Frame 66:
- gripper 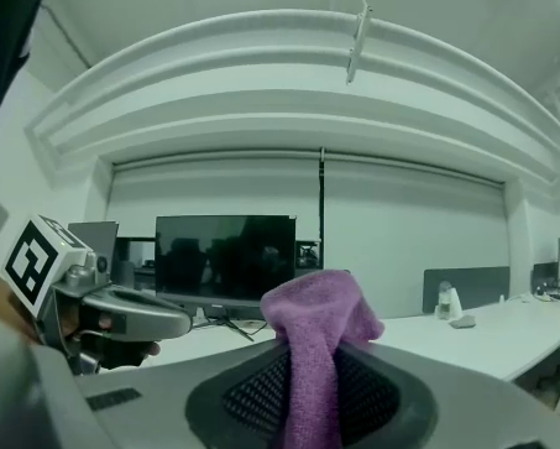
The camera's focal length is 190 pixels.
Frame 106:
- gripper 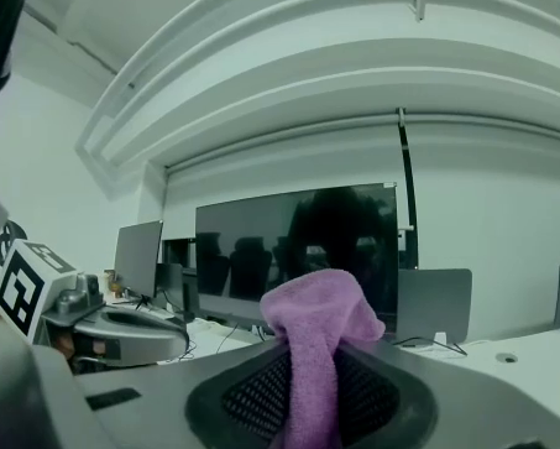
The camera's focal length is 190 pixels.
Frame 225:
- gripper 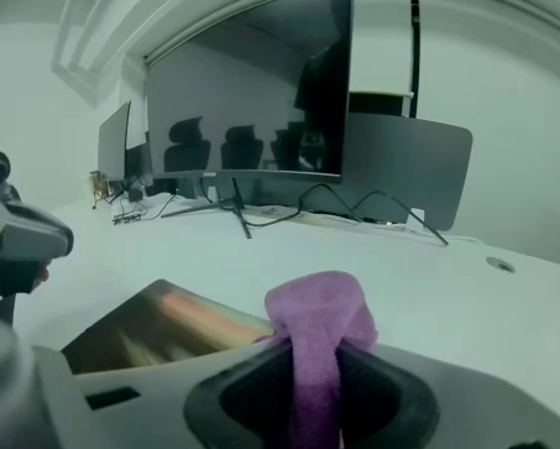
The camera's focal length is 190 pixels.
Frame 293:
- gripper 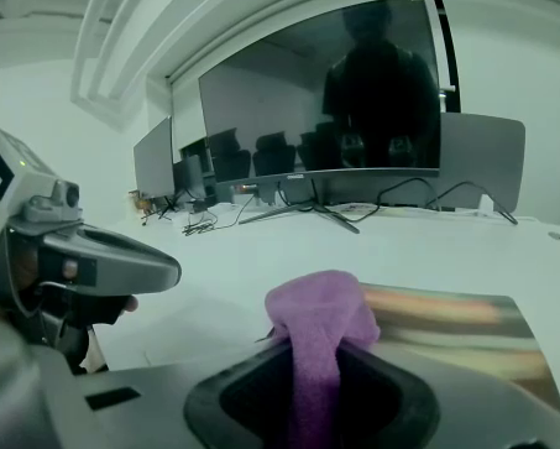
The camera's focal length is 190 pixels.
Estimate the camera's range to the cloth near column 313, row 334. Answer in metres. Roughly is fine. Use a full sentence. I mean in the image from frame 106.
From where the picture was taken, the cloth near column 313, row 334 is about 0.09 m away.
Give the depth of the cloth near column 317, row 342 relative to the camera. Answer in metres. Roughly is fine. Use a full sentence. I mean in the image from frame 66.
As far as I can tell, the cloth near column 317, row 342 is 0.08 m from the camera.
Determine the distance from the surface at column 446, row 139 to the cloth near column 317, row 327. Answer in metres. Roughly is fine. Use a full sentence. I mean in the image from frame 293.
The direct distance between the surface at column 446, row 139 and the cloth near column 317, row 327 works out to 0.50 m.
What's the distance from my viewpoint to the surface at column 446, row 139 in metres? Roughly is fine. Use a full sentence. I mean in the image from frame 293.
The range from the camera to the surface at column 446, row 139 is 0.31 m.
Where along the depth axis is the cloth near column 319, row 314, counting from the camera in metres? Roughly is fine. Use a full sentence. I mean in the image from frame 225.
The z-distance from the camera to the cloth near column 319, row 314 is 0.09 m.
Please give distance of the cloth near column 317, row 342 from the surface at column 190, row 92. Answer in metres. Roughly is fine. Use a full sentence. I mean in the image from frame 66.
The distance separating the cloth near column 317, row 342 and the surface at column 190, row 92 is roughly 1.44 m.
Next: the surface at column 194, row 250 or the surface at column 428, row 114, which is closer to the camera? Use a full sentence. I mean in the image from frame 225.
Checking the surface at column 194, row 250 against the surface at column 428, row 114, the one with less depth is the surface at column 194, row 250.
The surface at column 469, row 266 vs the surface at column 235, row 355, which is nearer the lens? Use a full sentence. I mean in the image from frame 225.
In the comparison between the surface at column 469, row 266 and the surface at column 235, row 355, the closer to the camera is the surface at column 235, row 355.
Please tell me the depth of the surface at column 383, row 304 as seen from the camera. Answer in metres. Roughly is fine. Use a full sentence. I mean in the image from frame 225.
The photo places the surface at column 383, row 304 at a depth of 0.17 m.
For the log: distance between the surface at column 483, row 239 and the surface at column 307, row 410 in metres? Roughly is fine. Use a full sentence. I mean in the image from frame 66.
The estimated distance from the surface at column 307, row 410 to the surface at column 483, row 239 is 1.82 m.
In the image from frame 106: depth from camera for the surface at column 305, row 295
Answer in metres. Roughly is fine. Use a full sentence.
From the lens, the surface at column 305, row 295 is about 0.11 m away.
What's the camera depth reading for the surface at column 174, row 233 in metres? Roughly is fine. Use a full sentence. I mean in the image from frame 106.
The range from the camera to the surface at column 174, row 233 is 1.35 m.
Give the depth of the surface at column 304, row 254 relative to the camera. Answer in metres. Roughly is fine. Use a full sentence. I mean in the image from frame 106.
The surface at column 304, row 254 sits 0.44 m from the camera.
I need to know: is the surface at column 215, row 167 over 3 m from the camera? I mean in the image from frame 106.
no
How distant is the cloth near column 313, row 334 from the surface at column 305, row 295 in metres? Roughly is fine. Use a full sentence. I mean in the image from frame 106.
The distance of the surface at column 305, row 295 from the cloth near column 313, row 334 is about 0.03 m.
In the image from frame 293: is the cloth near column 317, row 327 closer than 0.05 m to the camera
no
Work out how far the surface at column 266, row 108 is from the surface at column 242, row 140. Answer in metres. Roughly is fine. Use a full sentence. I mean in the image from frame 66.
As the crow flies, the surface at column 266, row 108 to the surface at column 242, row 140 is 0.25 m.
